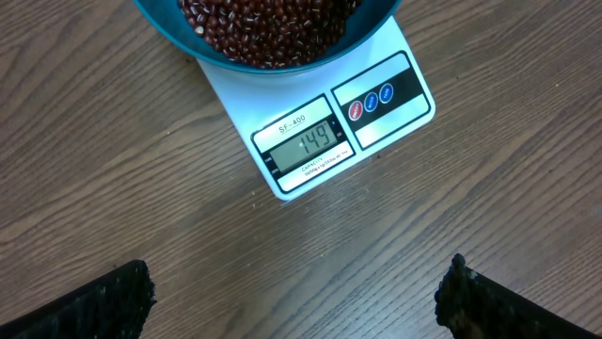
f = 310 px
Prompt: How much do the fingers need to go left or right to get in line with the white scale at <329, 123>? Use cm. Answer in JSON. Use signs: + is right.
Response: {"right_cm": 2.2}

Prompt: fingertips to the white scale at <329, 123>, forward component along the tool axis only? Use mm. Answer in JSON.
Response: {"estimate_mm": 164}

